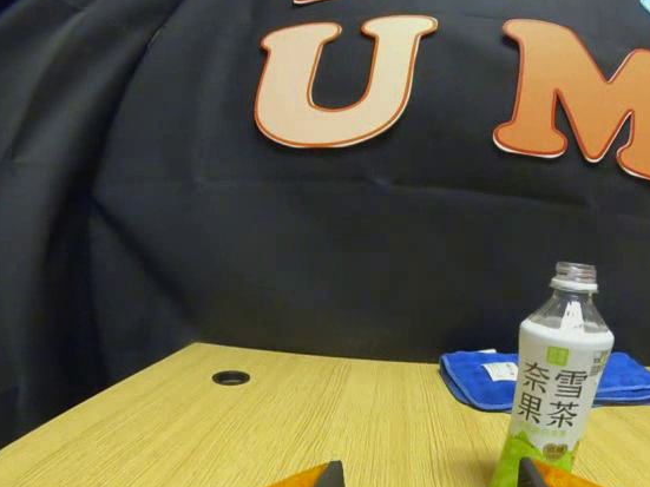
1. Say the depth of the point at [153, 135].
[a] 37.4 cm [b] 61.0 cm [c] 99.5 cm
b
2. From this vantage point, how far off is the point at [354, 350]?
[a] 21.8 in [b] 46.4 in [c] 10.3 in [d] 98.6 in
a
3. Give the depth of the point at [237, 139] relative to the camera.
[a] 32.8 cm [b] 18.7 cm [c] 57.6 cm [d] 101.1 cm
c
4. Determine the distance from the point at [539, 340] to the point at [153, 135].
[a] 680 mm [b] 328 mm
a
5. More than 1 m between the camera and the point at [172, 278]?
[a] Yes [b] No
b
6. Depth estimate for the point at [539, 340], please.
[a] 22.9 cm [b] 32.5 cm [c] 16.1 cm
c
